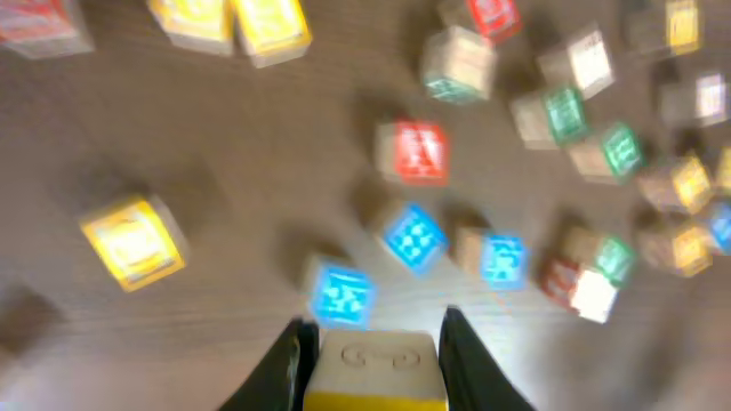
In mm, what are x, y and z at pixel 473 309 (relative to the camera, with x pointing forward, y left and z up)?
(289, -84, -81)

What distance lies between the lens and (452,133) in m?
0.261

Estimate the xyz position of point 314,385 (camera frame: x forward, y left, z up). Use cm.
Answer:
(7.5, 1.0, -3.7)

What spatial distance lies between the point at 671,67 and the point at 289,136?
33.9cm

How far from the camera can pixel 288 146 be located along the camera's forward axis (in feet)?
0.738

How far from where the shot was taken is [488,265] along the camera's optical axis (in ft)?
0.820

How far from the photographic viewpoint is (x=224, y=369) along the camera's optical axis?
0.231 metres

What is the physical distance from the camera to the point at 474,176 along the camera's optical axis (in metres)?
0.271

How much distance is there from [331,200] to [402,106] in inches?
3.05

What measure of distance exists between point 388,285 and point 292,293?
0.067 meters

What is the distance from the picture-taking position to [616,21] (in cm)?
29.5

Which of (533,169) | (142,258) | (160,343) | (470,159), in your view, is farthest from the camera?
(533,169)

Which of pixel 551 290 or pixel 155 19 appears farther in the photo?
pixel 551 290

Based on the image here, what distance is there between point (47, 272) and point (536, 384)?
36.4cm

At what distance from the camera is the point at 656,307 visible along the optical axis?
1.190 ft

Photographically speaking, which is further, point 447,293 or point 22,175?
point 447,293

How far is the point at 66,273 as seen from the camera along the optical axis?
196 mm

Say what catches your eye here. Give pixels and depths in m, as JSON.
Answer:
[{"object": "yellow-faced wooden block", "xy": [374, 368], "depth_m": 0.081}]
